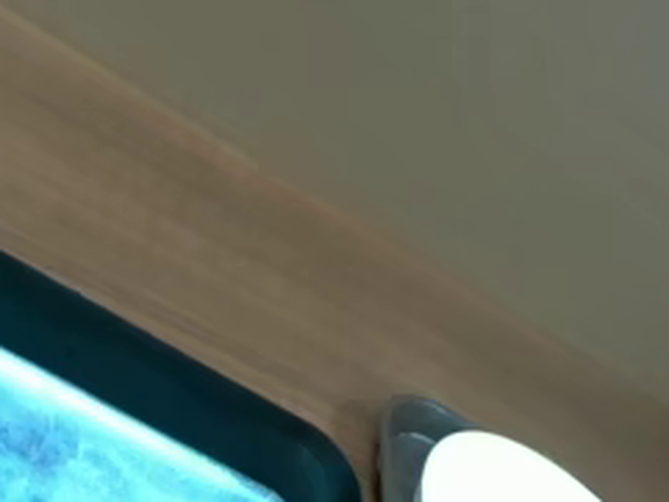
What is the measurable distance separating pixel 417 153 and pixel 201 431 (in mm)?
353

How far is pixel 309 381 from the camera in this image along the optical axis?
18.12 inches

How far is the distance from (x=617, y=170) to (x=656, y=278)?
0.353 ft

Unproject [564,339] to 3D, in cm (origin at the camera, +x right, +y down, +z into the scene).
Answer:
(18.5, 7.2, 75.0)

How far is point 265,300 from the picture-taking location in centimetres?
49.2

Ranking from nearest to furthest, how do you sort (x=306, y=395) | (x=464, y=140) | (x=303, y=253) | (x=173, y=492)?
(x=173, y=492)
(x=306, y=395)
(x=303, y=253)
(x=464, y=140)

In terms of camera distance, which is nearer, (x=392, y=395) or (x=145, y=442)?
(x=145, y=442)

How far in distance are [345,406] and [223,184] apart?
177 millimetres

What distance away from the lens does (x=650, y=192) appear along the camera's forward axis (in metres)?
0.69

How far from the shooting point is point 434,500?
1.348 ft

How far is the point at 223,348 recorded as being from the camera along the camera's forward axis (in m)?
0.43

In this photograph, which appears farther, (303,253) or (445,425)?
(303,253)

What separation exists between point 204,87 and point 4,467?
0.37 metres

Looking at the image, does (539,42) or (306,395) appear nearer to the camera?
(306,395)

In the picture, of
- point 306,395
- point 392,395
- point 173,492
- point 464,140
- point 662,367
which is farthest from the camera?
point 662,367

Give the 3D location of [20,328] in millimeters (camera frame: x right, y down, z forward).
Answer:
(-115, 29, 322)

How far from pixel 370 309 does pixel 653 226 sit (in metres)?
0.26

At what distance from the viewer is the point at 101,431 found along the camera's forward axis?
330 millimetres

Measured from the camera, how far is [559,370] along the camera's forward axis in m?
0.69

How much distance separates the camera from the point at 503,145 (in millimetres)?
655

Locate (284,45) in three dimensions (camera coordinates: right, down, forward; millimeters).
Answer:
(-35, -138, 602)

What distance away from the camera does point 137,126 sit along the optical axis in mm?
551

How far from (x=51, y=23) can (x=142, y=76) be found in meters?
0.07
